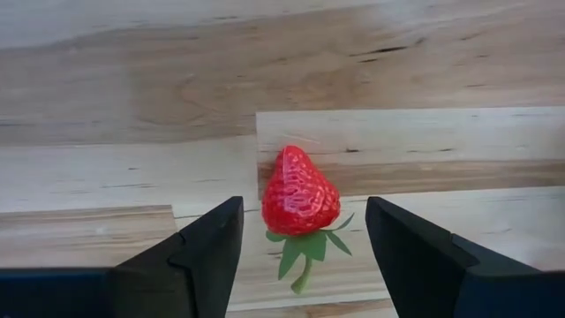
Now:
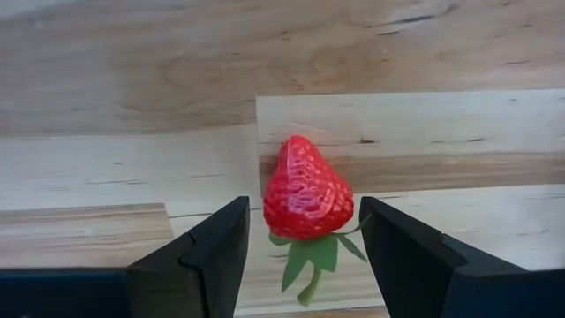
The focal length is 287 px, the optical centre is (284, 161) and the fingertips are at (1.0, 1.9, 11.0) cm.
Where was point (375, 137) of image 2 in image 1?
[359, 147]
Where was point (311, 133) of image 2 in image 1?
[304, 144]
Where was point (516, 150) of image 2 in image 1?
[480, 158]
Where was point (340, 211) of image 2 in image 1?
[328, 210]
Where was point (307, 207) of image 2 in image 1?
[300, 207]
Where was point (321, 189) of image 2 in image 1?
[312, 192]
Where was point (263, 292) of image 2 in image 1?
[260, 288]
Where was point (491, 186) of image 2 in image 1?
[460, 190]
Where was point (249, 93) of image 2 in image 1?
[250, 108]
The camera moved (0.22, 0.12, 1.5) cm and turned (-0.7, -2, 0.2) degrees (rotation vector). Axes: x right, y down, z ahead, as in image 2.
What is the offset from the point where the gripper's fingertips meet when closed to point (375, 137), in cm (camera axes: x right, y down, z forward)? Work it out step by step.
Same point in image 1: (359, 147)
Lens distortion: small
Corrected for the turn = (359, 147) rotated by (0.7, 2, -0.2) degrees = (370, 143)
Disparity in y = 143 − 137 = 6 px, too small to triangulate
Depth ≈ 10.8 cm
Right of the camera = (x − centre x) × depth / focal length = (375 − 284) × 10.8 / 287 = 3.4 cm
Down from the camera = (y − centre y) × depth / focal length = (137 − 161) × 10.8 / 287 = -0.9 cm
From the fingertips = (right, down, depth) − fingertips = (3.4, -0.9, 10.8) − (1.0, 1.9, 11.0) = (2.4, -2.8, -0.2) cm
If I closed now, would that point be between the fingertips? no
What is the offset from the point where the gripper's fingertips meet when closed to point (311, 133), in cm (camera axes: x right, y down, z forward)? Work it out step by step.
Same point in image 1: (304, 144)
Lens distortion: small
Corrected for the turn = (304, 144) rotated by (0.7, 2, -0.2) degrees = (314, 140)
Disparity in y = 140 − 133 = 7 px, too small to triangulate
Depth ≈ 10.4 cm
Right of the camera = (x − centre x) × depth / focal length = (311 − 284) × 10.4 / 287 = 1.0 cm
Down from the camera = (y − centre y) × depth / focal length = (133 − 161) × 10.4 / 287 = -1.0 cm
From the fingertips = (right, down, depth) − fingertips = (1.0, -1.0, 10.4) − (1.0, 1.9, 11.0) = (0.0, -2.9, -0.6) cm
If I closed now, would that point be between the fingertips? no
